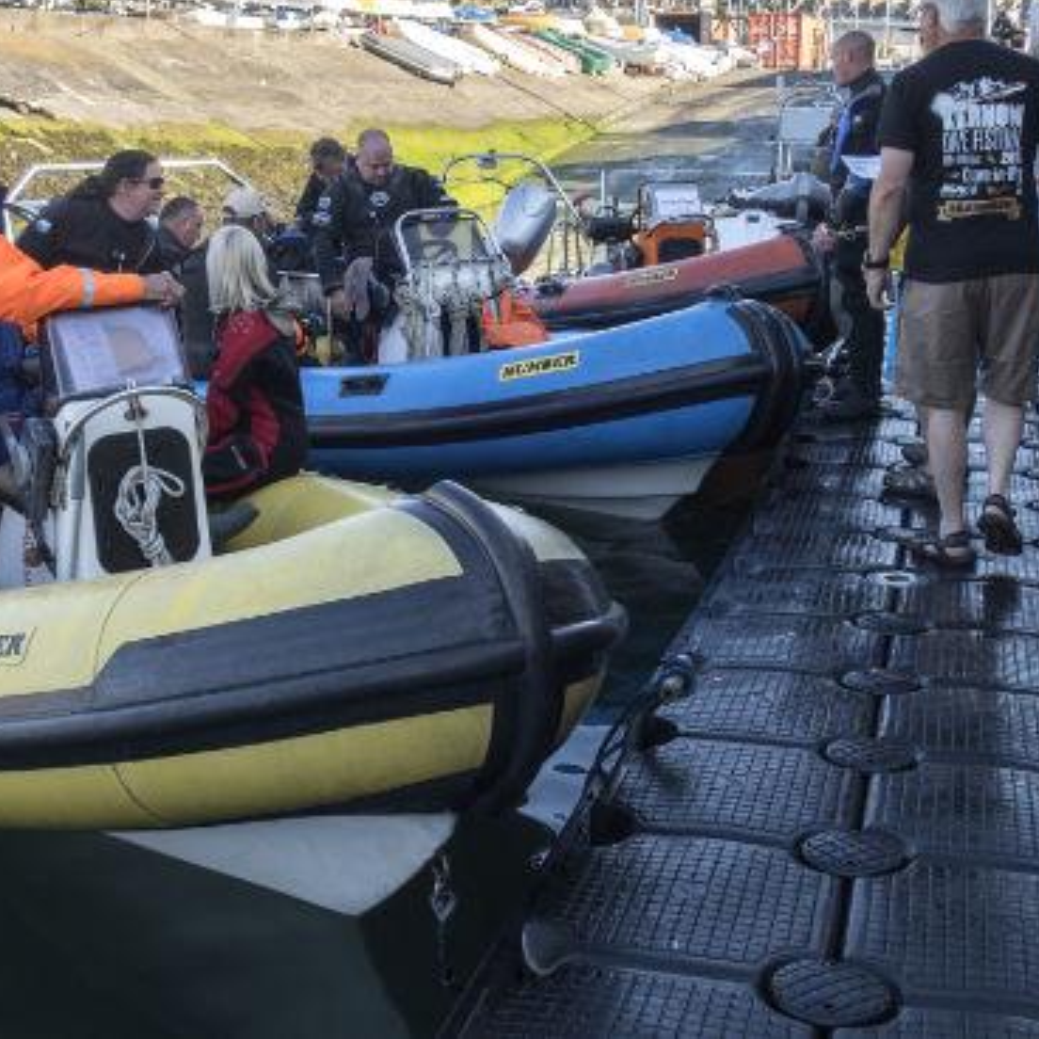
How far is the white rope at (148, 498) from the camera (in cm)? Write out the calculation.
Edges: (138, 431), (164, 565)
Physical size ≈ 33.9 cm
Size in the image = √((164 − 138)² + (565 − 431)²) = 136 px
Focal length ≈ 1600 px
Distance from the camera = focal length × physical size / size in the image = 1600 × 33.9 / 136 = 398.8 cm
